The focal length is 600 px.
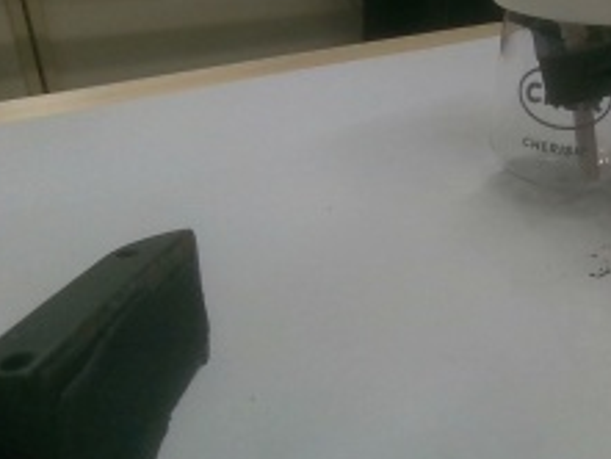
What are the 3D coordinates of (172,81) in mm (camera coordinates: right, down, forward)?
(-106, -122, 520)

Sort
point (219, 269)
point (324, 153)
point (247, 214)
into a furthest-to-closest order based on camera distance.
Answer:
point (324, 153)
point (247, 214)
point (219, 269)

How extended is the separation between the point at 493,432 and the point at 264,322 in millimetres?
86

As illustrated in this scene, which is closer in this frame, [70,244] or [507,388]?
[507,388]

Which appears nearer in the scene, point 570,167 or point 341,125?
point 570,167

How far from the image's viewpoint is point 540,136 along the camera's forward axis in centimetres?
26.4

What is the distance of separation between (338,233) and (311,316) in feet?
0.19

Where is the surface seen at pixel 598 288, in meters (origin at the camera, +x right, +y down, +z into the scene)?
(0.117, 0.024, 0.225)

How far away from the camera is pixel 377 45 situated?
61.1 cm

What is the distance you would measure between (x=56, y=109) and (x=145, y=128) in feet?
0.22

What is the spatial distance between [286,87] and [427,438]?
0.979 ft

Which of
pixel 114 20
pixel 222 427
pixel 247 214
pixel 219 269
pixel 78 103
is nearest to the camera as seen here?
pixel 222 427

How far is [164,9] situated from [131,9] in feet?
0.27

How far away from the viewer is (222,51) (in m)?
1.73

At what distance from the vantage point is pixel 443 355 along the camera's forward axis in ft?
0.65

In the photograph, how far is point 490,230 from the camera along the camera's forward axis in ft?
0.87

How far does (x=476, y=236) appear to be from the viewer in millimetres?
260

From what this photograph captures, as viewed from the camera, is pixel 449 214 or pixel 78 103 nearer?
pixel 449 214

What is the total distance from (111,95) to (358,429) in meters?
0.30

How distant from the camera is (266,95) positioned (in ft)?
1.33

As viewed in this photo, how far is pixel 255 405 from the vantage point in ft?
0.60

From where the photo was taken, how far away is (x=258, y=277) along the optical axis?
0.783 ft

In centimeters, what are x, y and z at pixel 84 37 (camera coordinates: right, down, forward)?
(-50.9, -45.3, 151.2)
